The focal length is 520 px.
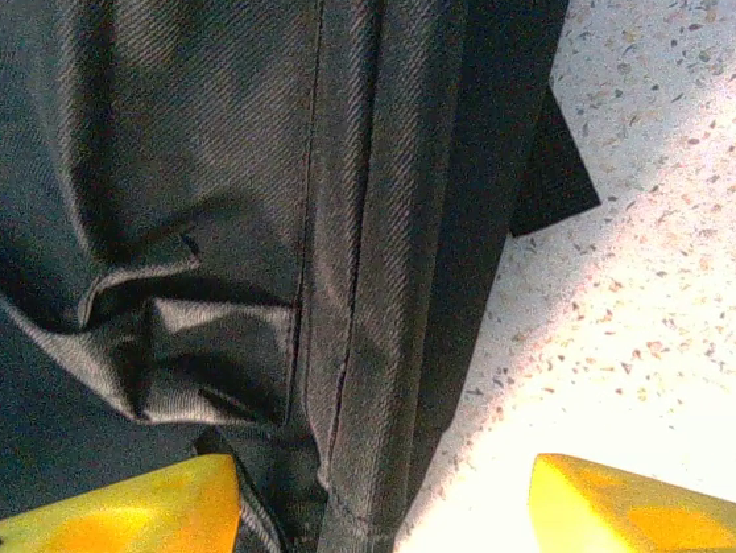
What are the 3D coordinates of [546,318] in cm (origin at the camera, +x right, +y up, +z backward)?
(5.3, -1.2, -15.1)

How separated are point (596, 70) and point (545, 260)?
0.178 feet

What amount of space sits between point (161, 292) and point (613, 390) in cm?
13.7

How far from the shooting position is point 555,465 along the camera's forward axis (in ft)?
0.27

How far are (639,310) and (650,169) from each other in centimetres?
3.8

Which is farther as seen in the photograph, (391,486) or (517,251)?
(517,251)

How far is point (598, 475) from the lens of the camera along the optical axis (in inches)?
3.10

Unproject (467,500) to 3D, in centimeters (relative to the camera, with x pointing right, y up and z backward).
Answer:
(3.2, -7.2, -16.4)

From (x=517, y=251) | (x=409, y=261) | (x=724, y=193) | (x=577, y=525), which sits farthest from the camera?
(x=517, y=251)

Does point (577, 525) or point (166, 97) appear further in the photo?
point (166, 97)

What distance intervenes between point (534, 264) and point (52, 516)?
0.13m

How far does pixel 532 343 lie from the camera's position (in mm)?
153

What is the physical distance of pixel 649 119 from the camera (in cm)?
13.7

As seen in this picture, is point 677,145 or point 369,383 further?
point 677,145

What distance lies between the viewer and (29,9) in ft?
0.43

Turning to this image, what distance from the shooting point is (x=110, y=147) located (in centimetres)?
14.3

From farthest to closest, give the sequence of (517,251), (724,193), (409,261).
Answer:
1. (517,251)
2. (724,193)
3. (409,261)

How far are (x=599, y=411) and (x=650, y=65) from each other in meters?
0.10

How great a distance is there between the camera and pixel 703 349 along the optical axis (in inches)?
5.21

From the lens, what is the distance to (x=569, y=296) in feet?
0.48

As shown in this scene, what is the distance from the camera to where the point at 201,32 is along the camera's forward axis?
5.03 inches

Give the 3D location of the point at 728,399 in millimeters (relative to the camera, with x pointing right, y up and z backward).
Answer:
(93, -32, -130)

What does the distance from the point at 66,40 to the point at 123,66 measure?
0.047 ft
